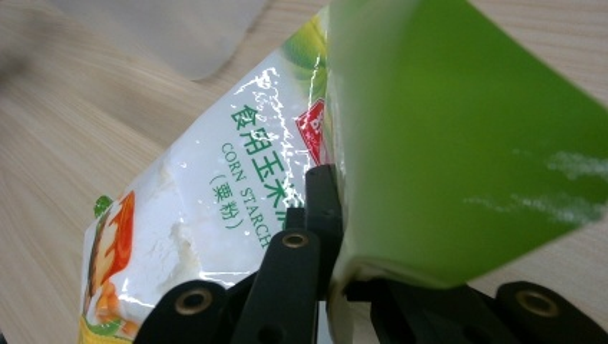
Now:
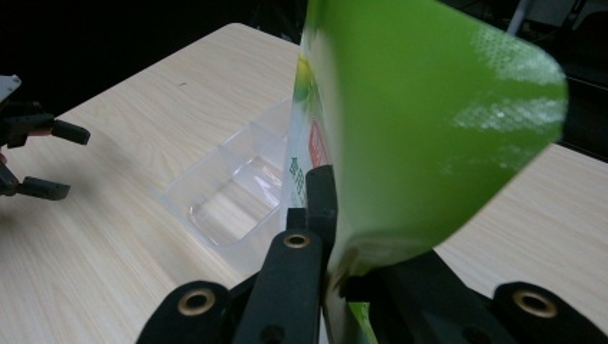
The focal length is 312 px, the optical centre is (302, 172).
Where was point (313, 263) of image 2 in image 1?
on the gripper
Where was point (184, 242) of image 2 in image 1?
[128, 78]
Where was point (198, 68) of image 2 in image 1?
out of view
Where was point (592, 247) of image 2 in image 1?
out of view
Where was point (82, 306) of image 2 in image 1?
[31, 178]
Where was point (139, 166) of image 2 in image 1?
[70, 24]
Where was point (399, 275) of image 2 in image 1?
on the gripper
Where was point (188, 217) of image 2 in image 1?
[128, 49]
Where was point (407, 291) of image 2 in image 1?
on the gripper
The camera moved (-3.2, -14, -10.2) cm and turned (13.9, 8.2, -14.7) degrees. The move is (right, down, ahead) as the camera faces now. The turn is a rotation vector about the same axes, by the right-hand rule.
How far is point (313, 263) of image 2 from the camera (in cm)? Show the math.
In image 1: it moves with the camera, so can't triangulate
Estimated depth ~ 6.7 cm
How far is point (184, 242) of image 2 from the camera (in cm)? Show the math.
In image 1: (128, 78)
Lens distortion: small
Corrected for the turn = (128, 78) rotated by (-13.9, -8.2, 14.7) degrees = (99, 104)
Disparity in y = 104 - 242 = -138 px
Pixels from centre = 104 - 172 = -68 px
Depth = (focal length * move down - pixels from centre * move ahead) / disparity = (312 * (-14) - (-68) * (-10.2)) / (-138) = (-4368 - 693.6) / (-138) = -5061.6 / (-138) = 36.7 cm
